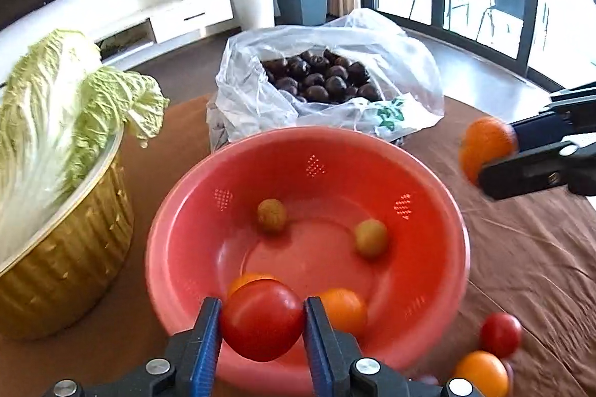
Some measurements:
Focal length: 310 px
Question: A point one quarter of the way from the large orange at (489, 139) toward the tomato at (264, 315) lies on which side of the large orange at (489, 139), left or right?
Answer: left

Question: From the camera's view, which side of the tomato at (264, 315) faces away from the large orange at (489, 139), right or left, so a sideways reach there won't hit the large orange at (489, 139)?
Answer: left

